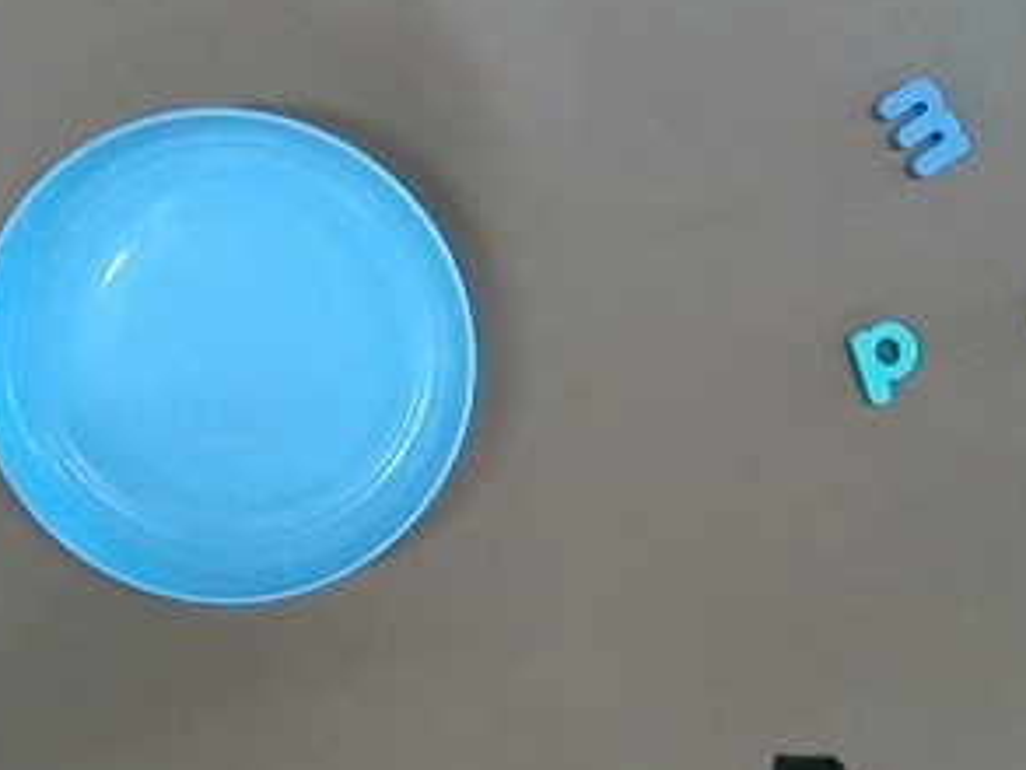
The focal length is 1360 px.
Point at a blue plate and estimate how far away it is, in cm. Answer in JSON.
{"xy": [229, 358], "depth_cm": 54.9}
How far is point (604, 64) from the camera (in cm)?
54.0
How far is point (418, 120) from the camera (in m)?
0.542
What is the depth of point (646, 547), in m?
0.567
